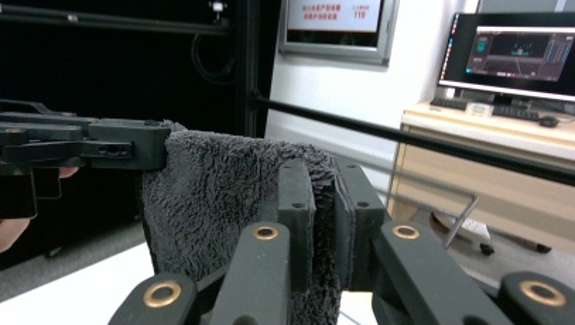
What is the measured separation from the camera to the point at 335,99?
5.163ft

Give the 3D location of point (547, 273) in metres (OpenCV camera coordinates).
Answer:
(1.274, 0.544, 1.477)

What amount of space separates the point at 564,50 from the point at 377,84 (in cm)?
76.3

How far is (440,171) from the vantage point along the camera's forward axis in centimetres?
135.9

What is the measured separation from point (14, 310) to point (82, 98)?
960 millimetres

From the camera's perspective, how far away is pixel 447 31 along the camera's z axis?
59.93 inches

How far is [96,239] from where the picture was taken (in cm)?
155.3

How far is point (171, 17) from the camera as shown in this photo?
1292mm

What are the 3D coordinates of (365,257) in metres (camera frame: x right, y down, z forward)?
(0.021, 0.025, 0.080)

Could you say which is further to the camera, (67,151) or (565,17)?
(565,17)

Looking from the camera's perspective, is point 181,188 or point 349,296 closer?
point 181,188

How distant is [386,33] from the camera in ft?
4.272

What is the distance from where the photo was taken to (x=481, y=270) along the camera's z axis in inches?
58.04

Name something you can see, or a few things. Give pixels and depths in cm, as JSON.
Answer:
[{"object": "towel", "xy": [216, 199], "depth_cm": 16.6}]

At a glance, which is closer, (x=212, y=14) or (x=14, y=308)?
(x=14, y=308)

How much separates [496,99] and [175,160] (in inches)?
70.88

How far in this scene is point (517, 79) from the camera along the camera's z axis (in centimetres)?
139.1

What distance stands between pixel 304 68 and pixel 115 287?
4.603 feet
